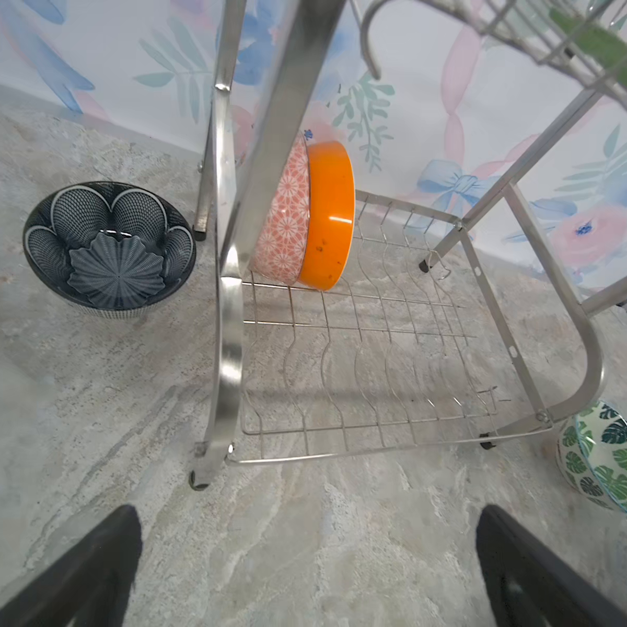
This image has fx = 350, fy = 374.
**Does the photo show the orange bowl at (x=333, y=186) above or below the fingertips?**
above

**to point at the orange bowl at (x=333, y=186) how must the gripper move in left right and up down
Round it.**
2 cm right; 6 cm up

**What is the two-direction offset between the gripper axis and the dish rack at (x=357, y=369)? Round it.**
5 cm right; 12 cm down

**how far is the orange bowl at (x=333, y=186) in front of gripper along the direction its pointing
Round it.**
21 cm

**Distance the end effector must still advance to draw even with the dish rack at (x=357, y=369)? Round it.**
25 cm

